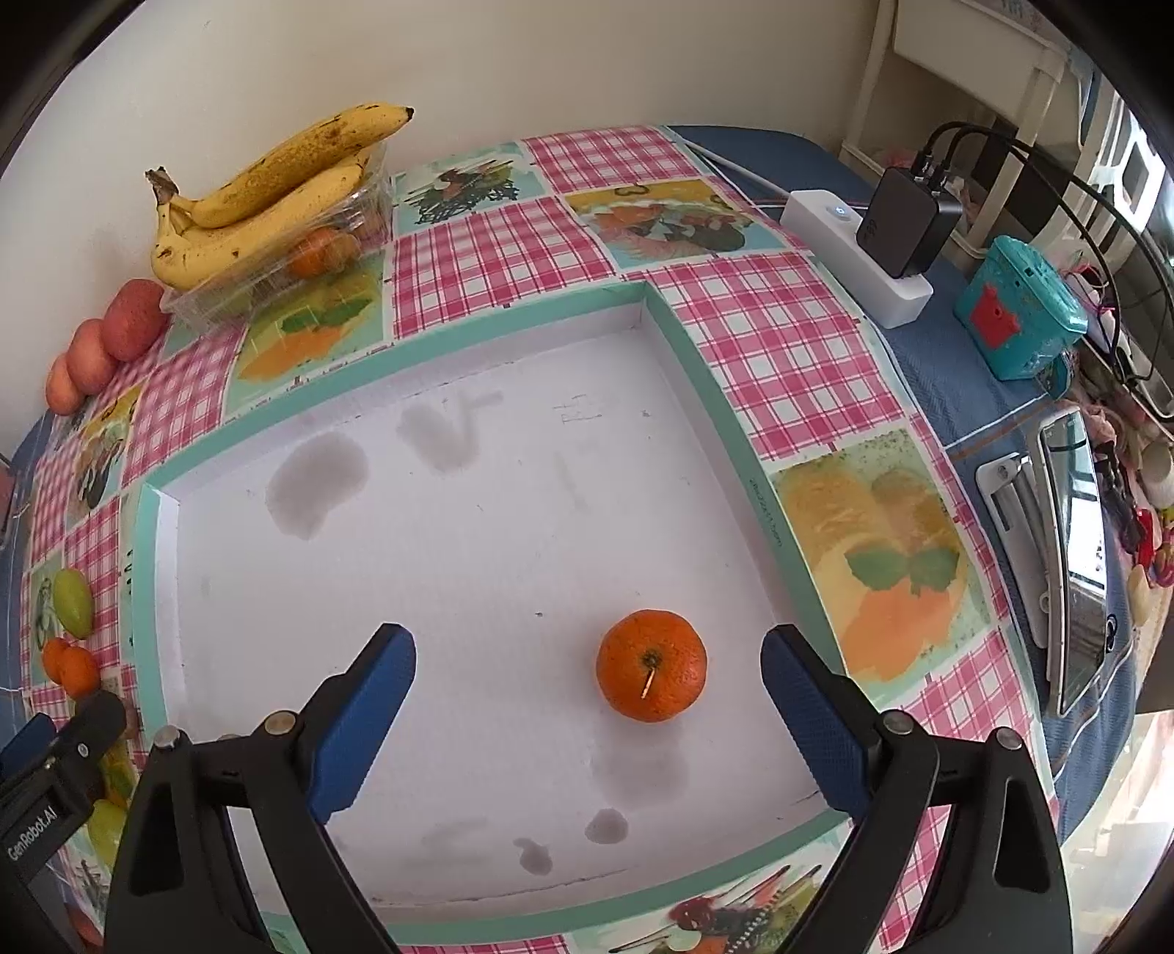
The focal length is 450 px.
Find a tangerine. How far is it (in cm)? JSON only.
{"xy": [650, 664], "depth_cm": 12.8}
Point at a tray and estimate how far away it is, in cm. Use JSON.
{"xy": [507, 481], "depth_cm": 18.1}
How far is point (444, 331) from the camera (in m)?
0.177
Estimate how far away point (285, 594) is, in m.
0.166
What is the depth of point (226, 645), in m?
0.157
